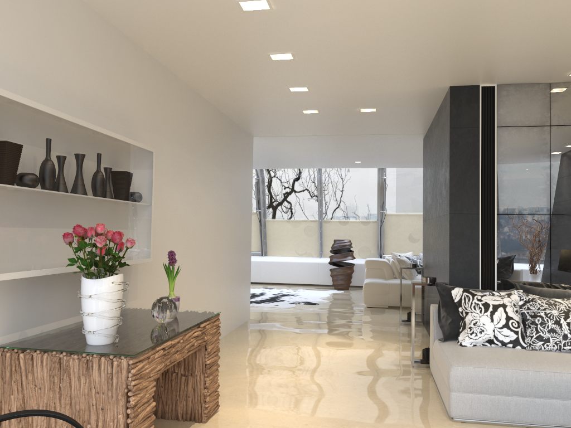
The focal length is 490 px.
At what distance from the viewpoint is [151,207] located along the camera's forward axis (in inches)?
157

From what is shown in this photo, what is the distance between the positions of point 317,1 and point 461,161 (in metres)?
2.51

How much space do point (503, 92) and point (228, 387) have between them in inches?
153

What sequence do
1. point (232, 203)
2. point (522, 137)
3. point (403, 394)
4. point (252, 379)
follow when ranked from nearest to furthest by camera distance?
point (403, 394) < point (252, 379) < point (522, 137) < point (232, 203)

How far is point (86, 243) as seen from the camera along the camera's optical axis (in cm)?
270

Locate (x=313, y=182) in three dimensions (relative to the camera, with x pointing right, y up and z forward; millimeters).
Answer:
(736, 824, 12930)

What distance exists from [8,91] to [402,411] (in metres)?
3.46

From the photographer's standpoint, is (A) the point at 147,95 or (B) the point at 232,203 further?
(B) the point at 232,203

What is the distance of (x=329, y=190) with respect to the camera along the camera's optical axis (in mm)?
12912

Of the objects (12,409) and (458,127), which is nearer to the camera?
(12,409)

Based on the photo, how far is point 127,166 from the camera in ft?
11.8

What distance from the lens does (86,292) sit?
261cm

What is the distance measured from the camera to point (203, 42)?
400 centimetres

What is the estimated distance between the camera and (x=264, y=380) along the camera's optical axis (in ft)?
15.0

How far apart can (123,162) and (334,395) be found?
8.38 ft

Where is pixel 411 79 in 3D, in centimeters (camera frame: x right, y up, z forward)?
(124, 132, 488)

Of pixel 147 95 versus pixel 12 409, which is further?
pixel 147 95

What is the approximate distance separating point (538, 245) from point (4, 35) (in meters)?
4.72

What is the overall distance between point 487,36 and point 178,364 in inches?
133

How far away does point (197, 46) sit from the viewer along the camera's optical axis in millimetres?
4097

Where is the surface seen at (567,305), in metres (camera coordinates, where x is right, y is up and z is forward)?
(2.35, -0.76, 4.11)

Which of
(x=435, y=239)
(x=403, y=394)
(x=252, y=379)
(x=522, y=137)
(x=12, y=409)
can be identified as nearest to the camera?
(x=12, y=409)

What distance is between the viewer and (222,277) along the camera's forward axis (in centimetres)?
641
